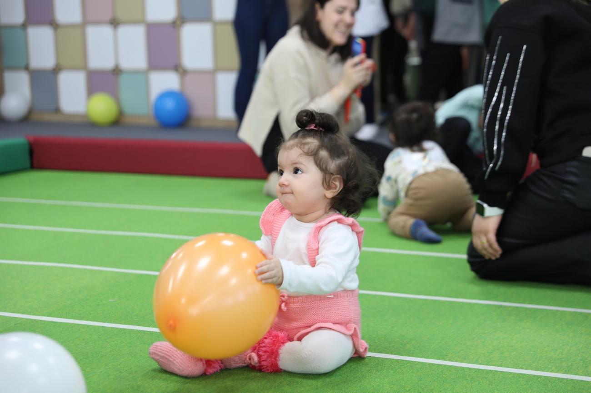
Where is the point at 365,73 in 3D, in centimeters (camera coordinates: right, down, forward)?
(38, -66, 365)

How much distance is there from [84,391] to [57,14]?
5.49m

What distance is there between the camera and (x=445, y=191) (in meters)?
3.19

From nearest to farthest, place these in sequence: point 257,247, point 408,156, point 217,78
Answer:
point 257,247 < point 408,156 < point 217,78

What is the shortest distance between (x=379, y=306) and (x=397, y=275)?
0.38 m

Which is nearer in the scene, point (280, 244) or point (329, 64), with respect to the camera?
point (280, 244)

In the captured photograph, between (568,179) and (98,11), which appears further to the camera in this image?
(98,11)

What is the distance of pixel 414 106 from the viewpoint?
3.46 meters

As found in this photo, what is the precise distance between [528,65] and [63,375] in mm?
1776

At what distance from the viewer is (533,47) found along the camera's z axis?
90.7 inches

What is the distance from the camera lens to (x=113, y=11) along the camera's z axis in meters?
6.05

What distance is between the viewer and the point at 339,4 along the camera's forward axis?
11.8 feet

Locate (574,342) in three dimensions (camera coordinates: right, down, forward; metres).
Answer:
(0.83, 0.43, 2.01)

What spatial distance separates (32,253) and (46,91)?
12.8ft

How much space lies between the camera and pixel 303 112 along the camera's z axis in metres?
1.83

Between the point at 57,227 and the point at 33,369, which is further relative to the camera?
the point at 57,227

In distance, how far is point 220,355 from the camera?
5.17 ft

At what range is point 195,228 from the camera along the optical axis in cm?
339

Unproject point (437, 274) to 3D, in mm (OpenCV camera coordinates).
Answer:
(564, 311, 2693)

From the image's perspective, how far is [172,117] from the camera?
5832 mm

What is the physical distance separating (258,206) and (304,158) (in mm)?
2144

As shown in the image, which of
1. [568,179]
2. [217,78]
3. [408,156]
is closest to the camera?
[568,179]

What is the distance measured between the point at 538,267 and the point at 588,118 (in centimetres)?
57
